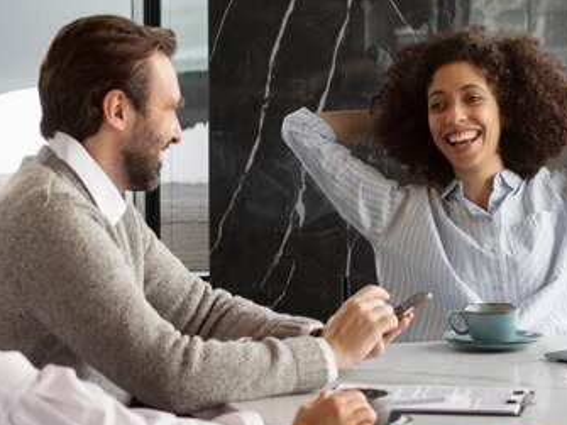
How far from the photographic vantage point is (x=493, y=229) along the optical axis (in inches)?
127

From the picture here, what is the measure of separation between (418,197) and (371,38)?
925mm

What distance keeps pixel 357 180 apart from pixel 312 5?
32.1 inches

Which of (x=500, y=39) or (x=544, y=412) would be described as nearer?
(x=544, y=412)

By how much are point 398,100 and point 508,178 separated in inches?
15.8

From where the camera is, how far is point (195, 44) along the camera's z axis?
160 inches

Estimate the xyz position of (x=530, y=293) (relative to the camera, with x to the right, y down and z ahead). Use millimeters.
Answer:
(522, 172, 3196)

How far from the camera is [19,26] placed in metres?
4.17

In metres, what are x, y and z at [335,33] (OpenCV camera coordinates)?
(0.14, -0.49, 4.12)

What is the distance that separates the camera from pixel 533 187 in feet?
10.9

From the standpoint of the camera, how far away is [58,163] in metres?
2.52

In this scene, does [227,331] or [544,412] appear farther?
[227,331]

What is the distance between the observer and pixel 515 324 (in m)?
2.81

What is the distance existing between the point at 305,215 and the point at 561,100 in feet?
2.98

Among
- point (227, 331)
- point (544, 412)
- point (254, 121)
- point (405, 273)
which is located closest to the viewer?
point (544, 412)

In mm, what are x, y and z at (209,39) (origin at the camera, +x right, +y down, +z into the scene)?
(-197, -458, 4063)

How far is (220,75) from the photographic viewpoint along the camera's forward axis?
4084 mm

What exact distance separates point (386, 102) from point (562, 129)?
43 centimetres

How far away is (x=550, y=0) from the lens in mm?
4223

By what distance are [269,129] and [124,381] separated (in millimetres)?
1881

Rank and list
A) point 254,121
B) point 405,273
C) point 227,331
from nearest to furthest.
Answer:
point 227,331 < point 405,273 < point 254,121

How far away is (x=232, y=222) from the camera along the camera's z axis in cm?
415

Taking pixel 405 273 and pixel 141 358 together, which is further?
pixel 405 273
